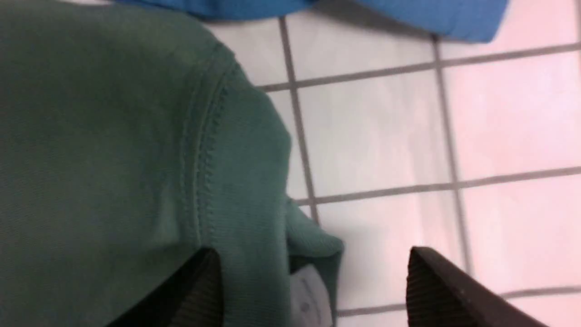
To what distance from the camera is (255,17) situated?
0.13 meters

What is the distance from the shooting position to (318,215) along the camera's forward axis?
0.465ft

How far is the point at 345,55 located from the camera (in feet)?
0.45

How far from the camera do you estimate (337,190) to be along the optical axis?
5.54 inches

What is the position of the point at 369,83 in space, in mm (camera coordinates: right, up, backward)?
(23, 29, -137)

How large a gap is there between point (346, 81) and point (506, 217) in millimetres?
71

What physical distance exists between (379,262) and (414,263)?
0.04 m

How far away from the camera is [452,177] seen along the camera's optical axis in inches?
5.47

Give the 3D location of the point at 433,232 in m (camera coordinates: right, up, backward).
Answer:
(0.046, -0.021, -0.141)

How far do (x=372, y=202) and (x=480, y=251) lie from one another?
40mm

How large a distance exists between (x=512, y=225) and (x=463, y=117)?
0.04 meters

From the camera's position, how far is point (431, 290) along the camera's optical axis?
9.6 cm

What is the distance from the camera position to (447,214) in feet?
0.46

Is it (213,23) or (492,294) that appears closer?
(492,294)

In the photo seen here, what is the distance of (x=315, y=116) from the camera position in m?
0.14

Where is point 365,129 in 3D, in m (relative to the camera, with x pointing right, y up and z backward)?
(0.022, 0.014, -0.139)

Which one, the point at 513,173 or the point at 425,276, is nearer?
the point at 425,276

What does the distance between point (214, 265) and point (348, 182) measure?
55 millimetres

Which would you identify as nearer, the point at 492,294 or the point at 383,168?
the point at 492,294

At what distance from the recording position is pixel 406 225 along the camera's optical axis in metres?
0.14

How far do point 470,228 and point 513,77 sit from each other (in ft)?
0.17
